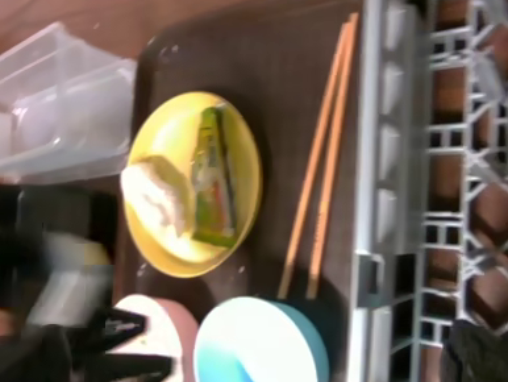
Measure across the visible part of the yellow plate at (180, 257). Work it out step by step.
True size ≈ 18.5 cm
Edges: (193, 92), (193, 275)
Size in pixels = 275 - 92 = 183 px
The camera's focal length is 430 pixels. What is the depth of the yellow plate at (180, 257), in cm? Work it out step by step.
Distance = focal length * true size / size in pixels = 430 * 18.5 / 183 = 43.5 cm
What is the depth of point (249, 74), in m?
0.414
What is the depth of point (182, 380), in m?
0.414
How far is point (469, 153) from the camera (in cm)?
28.4
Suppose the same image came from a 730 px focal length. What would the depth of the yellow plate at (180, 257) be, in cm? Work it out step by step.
Distance = focal length * true size / size in pixels = 730 * 18.5 / 183 = 73.8 cm
